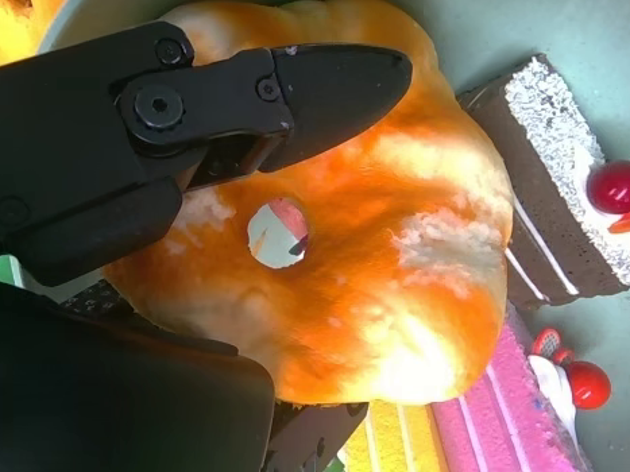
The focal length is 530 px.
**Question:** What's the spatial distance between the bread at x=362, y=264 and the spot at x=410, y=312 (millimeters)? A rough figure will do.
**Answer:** 13

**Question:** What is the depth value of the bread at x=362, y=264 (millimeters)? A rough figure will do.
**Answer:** 106

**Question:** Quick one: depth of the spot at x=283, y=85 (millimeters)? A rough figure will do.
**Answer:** 85

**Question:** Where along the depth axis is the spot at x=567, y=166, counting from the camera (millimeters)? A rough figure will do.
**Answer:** 139

